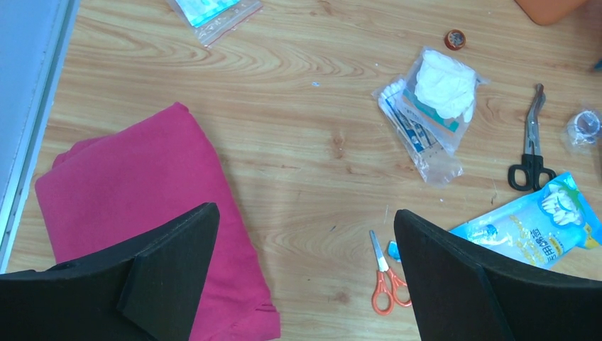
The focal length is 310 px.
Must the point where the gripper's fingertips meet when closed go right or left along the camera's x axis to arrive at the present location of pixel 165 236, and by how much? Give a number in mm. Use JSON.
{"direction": "left", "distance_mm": 45}

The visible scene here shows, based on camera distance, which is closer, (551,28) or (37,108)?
(37,108)

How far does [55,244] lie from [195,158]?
0.143 meters

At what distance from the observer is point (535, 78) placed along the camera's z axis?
1.322ft

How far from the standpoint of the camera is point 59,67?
1.132ft

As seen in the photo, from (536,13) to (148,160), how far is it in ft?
1.678

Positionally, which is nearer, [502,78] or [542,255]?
[542,255]

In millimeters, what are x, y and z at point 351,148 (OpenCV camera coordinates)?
(54, -30, 363)

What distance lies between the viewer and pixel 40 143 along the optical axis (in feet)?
1.096

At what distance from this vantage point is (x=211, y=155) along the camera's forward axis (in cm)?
29.7

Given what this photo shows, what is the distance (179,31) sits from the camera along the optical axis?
0.364 m

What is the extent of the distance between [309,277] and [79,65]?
353mm

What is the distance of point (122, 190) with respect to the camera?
0.276 m

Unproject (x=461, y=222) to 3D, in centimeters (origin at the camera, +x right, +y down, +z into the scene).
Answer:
(18.5, 5.7, 36.2)

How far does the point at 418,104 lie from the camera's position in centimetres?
37.0

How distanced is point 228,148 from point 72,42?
8.60 inches

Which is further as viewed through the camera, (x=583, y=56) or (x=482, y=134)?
(x=583, y=56)

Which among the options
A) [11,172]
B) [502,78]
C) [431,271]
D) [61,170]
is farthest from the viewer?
[502,78]

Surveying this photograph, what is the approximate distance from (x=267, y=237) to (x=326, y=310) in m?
0.101

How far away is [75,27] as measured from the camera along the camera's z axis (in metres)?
0.351

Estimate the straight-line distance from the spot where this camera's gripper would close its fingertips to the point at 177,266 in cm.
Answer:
6.4

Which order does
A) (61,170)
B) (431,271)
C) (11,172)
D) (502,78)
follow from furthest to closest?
1. (502,78)
2. (11,172)
3. (61,170)
4. (431,271)

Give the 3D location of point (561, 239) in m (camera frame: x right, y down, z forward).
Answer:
(0.293, 0.076, 0.347)

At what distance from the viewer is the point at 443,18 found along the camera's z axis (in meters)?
0.403

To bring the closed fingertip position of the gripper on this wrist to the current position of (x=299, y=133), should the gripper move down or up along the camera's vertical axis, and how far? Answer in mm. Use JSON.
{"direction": "up", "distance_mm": 66}

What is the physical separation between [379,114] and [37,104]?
394mm

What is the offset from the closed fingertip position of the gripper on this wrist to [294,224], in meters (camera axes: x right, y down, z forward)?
(-0.012, 0.038, 0.193)
